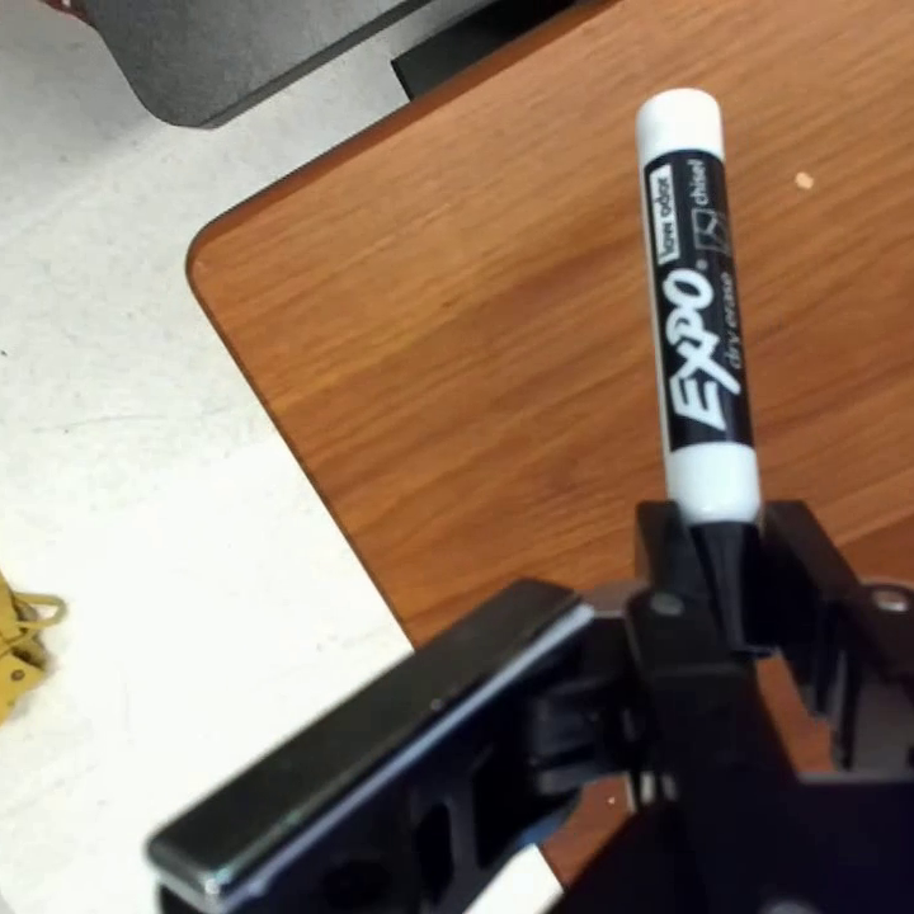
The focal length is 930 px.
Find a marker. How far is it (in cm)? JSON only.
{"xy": [711, 471], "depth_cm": 16.5}
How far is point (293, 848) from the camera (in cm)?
8.4
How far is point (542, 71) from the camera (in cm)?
27.9
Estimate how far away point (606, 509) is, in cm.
31.4
